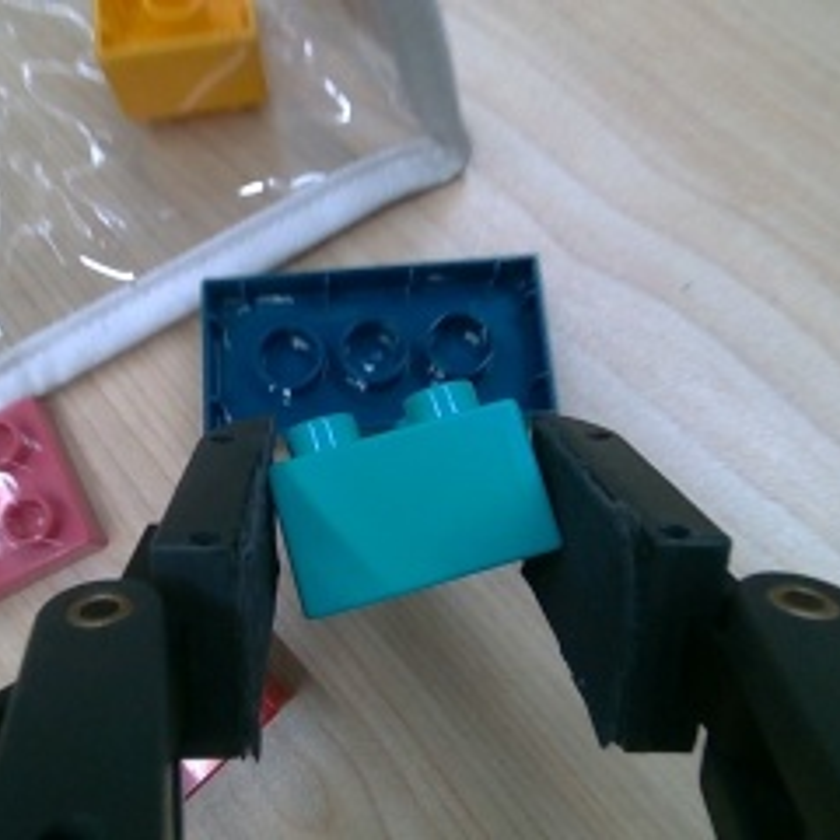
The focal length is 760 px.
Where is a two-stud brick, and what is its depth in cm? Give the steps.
Position in the image: (414, 509)
Edge pixels: (283, 528), (533, 458)
Apparent size = √((533 - 283)² + (528 - 458)²) = 260 px
Physical size ≈ 3.1 cm
Distance = focal length · physical size / apparent size = 760 · 3.1 / 260 = 9.1 cm
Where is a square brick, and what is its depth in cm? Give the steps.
Position in the image: (176, 57)
Edge pixels: (99, 61), (260, 61)
Apparent size = 260 - 99 = 161 px
Physical size ≈ 3.1 cm
Distance = focal length · physical size / apparent size = 760 · 3.1 / 161 = 14.6 cm
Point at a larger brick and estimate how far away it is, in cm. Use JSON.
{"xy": [379, 337], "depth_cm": 14.5}
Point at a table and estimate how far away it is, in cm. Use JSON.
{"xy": [824, 264], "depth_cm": 15.4}
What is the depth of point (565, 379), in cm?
15.1
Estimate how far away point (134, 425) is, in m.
0.153
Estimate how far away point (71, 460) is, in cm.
15.0
